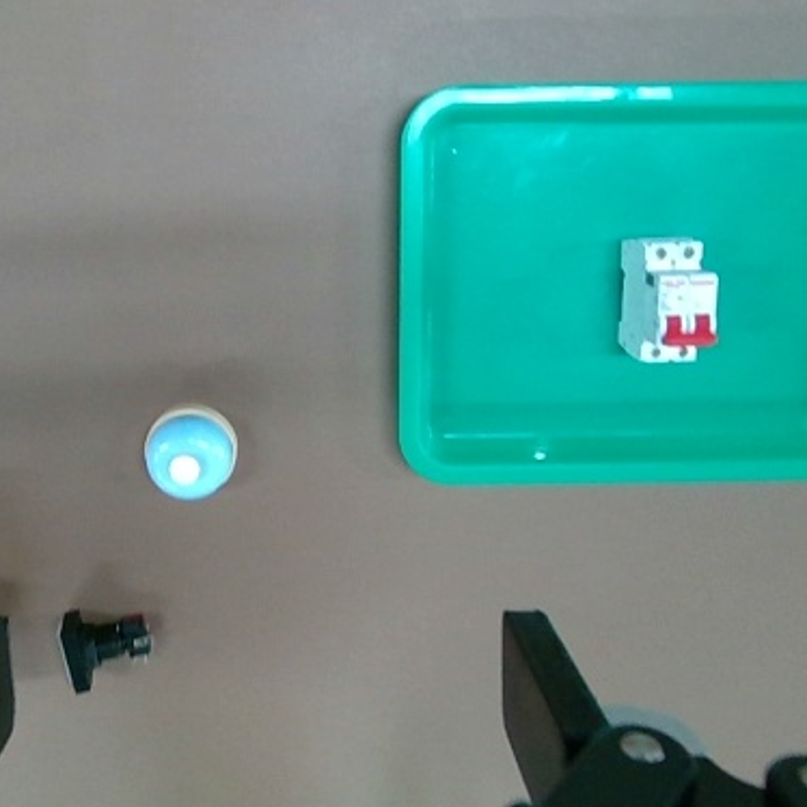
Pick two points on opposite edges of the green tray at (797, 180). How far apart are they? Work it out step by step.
Physical size ≈ 26.1 cm
Edges: (664, 87), (664, 480)
Size in pixels = 480 − 87 = 393 px
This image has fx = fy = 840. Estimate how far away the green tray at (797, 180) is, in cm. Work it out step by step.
Distance = focal length × physical size ÷ size in pixels = 840 × 26.1 ÷ 393 = 55.8 cm
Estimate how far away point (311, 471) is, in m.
0.601
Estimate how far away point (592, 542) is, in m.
0.613
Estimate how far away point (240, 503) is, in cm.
60.7
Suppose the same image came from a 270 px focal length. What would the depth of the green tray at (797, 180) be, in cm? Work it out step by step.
Distance = focal length × physical size ÷ size in pixels = 270 × 26.1 ÷ 393 = 17.9 cm
